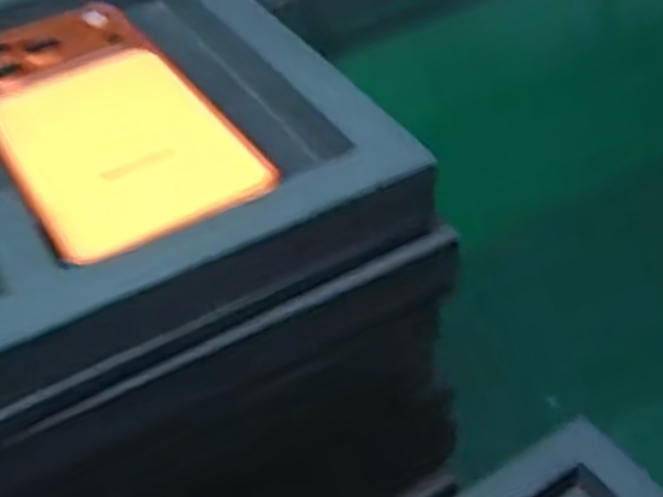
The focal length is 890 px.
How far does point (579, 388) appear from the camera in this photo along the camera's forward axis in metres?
1.722

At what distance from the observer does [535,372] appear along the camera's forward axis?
5.759 ft

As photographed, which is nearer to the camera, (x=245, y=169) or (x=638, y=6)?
(x=245, y=169)

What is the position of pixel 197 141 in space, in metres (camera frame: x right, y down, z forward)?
(-0.048, -0.038, 0.320)

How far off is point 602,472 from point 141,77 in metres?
0.270

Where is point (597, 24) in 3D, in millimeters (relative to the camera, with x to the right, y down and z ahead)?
(590, -497, 1940)

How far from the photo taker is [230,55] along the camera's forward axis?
385 mm

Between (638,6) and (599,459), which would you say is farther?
(638,6)

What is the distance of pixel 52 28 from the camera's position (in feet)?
1.273

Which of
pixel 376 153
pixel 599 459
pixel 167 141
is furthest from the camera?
pixel 599 459

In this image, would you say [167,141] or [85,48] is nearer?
[167,141]

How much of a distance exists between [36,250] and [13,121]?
0.250 feet

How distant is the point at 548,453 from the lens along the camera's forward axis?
1.361 feet

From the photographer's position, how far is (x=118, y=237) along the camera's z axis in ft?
0.953

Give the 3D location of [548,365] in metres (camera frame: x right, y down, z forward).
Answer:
(0.432, 0.233, 1.759)

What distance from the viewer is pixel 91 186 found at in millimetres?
309

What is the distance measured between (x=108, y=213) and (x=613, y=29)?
183.7 cm

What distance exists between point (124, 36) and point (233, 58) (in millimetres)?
47

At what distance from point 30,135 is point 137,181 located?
2.19 inches

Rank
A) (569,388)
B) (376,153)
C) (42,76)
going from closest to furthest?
(376,153) → (42,76) → (569,388)

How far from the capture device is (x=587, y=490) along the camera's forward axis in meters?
0.419

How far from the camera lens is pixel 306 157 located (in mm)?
325

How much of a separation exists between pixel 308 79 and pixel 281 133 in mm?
27
